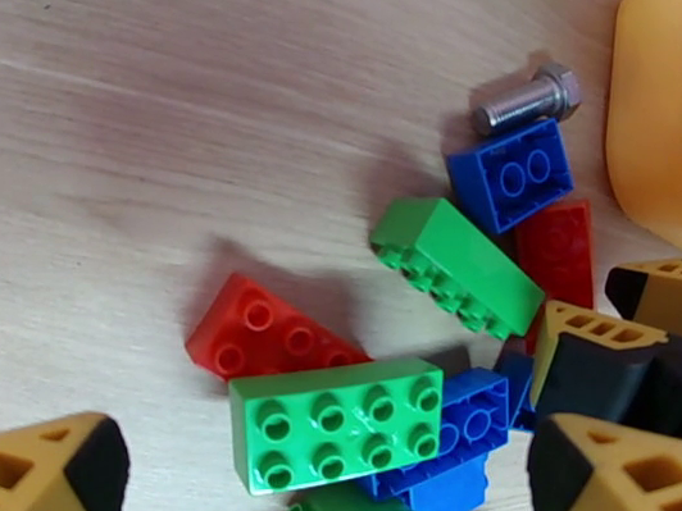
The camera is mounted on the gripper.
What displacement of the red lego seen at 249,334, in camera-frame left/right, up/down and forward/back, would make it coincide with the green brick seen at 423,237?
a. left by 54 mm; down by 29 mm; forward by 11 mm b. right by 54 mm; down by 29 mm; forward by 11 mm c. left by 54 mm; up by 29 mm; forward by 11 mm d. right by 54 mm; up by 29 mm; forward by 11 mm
d.
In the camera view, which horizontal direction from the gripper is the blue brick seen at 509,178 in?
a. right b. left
a.
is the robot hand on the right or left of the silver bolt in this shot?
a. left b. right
a.
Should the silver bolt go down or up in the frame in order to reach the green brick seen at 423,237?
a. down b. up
a.
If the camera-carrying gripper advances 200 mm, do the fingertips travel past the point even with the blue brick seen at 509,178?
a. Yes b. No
a.
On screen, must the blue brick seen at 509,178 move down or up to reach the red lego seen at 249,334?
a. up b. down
b.
